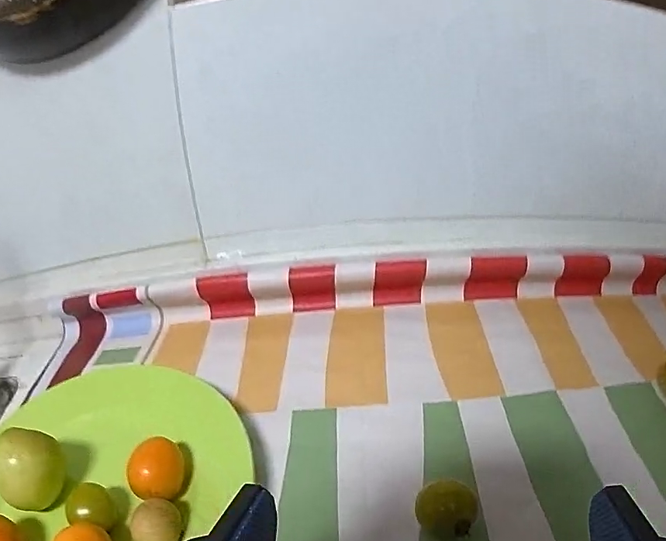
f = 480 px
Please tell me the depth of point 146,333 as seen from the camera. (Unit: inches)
15.0 in
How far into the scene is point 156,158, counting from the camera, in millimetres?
347 mm
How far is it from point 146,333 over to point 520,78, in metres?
0.350 m
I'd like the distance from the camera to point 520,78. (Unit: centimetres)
30.6 cm
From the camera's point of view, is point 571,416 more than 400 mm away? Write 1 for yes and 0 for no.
0
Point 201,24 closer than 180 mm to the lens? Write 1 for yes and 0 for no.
0
